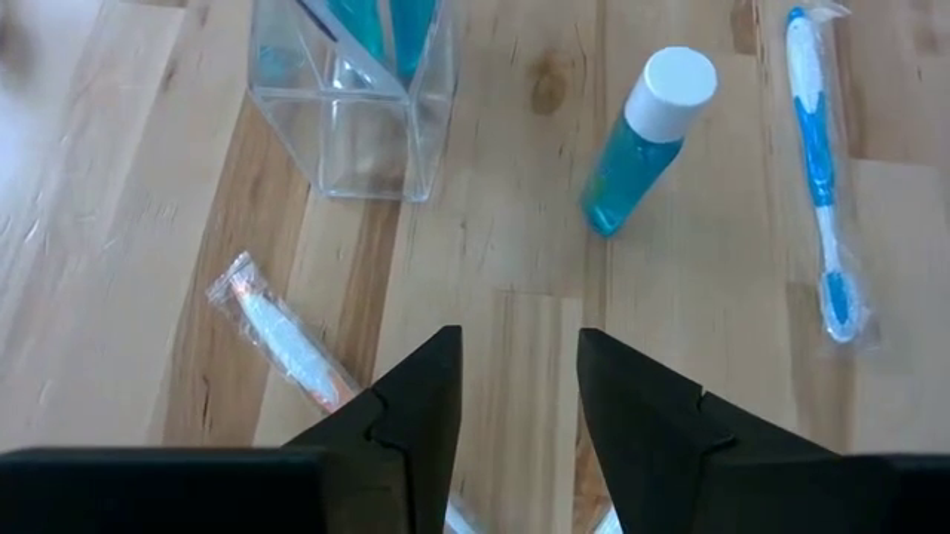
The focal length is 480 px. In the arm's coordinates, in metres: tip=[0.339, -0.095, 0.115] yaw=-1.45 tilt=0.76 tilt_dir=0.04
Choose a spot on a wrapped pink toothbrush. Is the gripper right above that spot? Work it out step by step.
Wrapped pink toothbrush: pixel (282, 340)
Going straight down, the gripper lands at: (484, 412)
Offset right in the image: about -0.085 m
Offset up in the image: about 0.027 m
Image right, in the arm's axes = (cos(yaw), sin(yaw)) = (cos(-1.45), sin(-1.45)) = (0.121, -0.993)
Image up, in the arm's axes = (-sin(yaw), cos(yaw)) = (0.993, 0.121)
Move = offset right * image right + offset up * image up = -0.085 * (0.121, -0.993) + 0.027 * (0.993, 0.121) = (0.017, 0.088) m
Goal = tip + move = (0.339, -0.095) + (0.017, 0.088) = (0.356, -0.007) m
Length of the move = sqrt(0.017^2 + 0.088^2) = 0.090 m
Lined up (within 0.02 m)? 0.090 >= 0.02, so no
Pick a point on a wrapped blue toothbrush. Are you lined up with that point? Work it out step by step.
Wrapped blue toothbrush: pixel (820, 163)
Going straight down, the gripper lands at: (484, 412)
Offset right in the image: about 0.166 m
Offset up in the image: about 0.117 m
Image right, in the arm's axes = (cos(yaw), sin(yaw)) = (cos(-1.45), sin(-1.45)) = (0.121, -0.993)
Image up, in the arm's axes = (-sin(yaw), cos(yaw)) = (0.993, 0.121)
Move = offset right * image right + offset up * image up = 0.166 * (0.121, -0.993) + 0.117 * (0.993, 0.121) = (0.136, -0.151) m
Goal = tip + move = (0.339, -0.095) + (0.136, -0.151) = (0.475, -0.246) m
Length of the move = sqrt(0.136^2 + (-0.151)^2) = 0.203 m
Lined up (within 0.02 m)? 0.203 >= 0.02, so no
